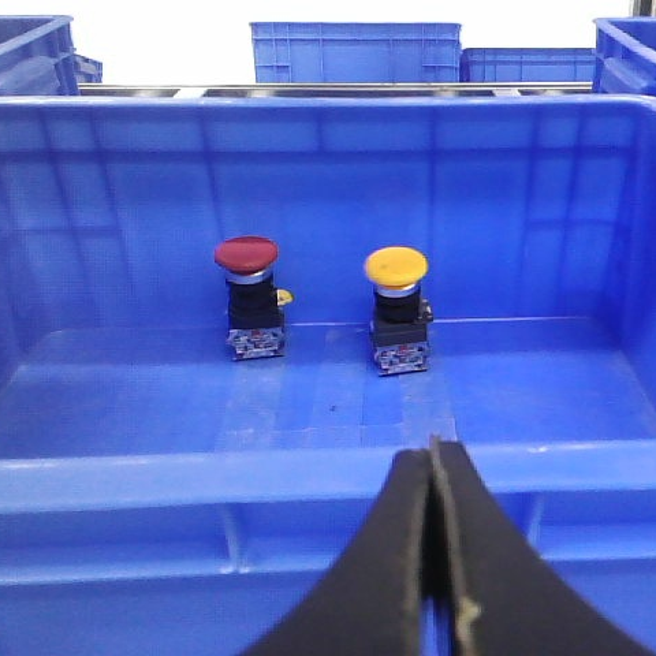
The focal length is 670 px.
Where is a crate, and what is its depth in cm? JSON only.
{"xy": [293, 51], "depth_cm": 119.9}
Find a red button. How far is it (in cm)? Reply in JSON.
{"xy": [245, 256], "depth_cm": 40.4}
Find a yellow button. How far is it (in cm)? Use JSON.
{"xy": [392, 267], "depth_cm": 39.2}
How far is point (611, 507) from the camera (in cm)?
15.3
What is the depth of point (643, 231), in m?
0.409
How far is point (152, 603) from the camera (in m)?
0.172
